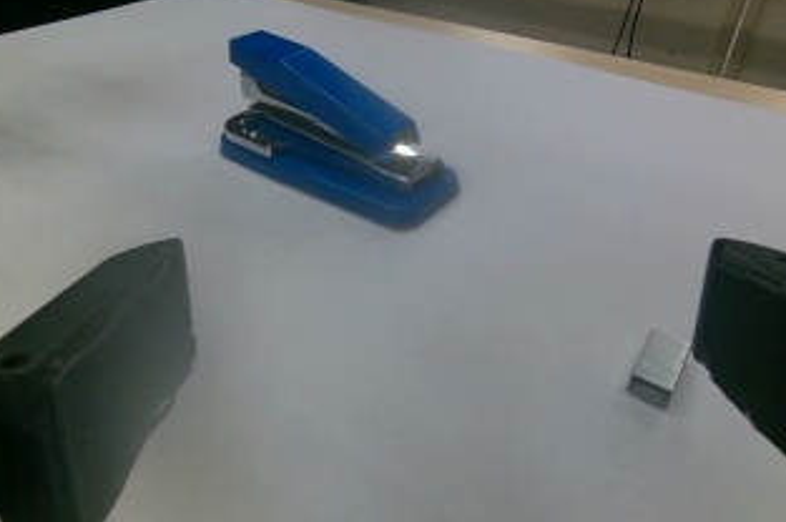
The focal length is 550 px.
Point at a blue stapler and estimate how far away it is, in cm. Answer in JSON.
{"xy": [322, 136], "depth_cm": 27.0}
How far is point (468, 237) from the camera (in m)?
0.241
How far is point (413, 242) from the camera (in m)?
0.238
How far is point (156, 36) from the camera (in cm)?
48.3
